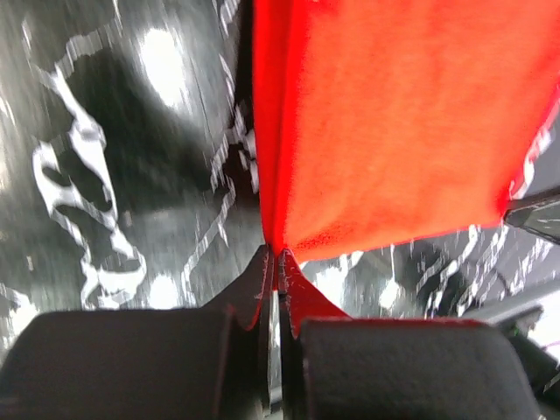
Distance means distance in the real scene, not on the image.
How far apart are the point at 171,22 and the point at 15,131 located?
2.50 inches

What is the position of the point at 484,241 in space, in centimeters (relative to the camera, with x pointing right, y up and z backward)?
(19.2, -2.7, -32.0)

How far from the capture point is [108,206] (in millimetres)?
138

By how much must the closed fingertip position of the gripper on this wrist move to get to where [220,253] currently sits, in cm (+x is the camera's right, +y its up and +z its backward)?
(-3.0, -0.1, -2.8)

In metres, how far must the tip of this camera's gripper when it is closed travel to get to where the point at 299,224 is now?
0.02

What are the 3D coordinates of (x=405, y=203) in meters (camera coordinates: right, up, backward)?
(0.068, 0.005, -0.188)

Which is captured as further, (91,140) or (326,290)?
(91,140)

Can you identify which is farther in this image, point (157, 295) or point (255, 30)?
point (157, 295)

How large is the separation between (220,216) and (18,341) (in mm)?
134

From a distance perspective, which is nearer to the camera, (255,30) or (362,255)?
(255,30)

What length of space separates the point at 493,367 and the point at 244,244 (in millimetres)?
156

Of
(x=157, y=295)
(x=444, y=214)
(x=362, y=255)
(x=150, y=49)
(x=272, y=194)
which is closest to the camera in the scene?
(x=150, y=49)

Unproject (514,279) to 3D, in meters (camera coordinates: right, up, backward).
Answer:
(0.284, -0.081, -0.412)

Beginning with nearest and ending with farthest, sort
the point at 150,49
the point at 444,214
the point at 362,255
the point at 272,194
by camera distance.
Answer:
the point at 150,49
the point at 272,194
the point at 444,214
the point at 362,255

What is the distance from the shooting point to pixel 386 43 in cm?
14.0

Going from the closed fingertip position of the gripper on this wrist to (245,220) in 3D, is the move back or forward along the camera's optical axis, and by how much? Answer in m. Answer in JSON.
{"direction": "forward", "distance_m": 0.025}

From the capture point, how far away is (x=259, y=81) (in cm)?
13.2

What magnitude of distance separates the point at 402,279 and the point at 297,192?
17.4 centimetres

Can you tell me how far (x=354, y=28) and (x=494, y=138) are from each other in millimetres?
128

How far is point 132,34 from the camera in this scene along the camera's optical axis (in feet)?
0.37

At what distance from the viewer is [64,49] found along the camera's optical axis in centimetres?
10.7

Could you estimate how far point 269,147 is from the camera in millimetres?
139

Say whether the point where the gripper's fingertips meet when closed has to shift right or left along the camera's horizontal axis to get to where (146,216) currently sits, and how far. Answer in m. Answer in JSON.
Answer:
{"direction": "left", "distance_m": 0.057}

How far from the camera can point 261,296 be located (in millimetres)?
95

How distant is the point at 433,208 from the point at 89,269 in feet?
0.61

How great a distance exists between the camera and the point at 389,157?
16.7cm

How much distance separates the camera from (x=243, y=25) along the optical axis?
12.9cm
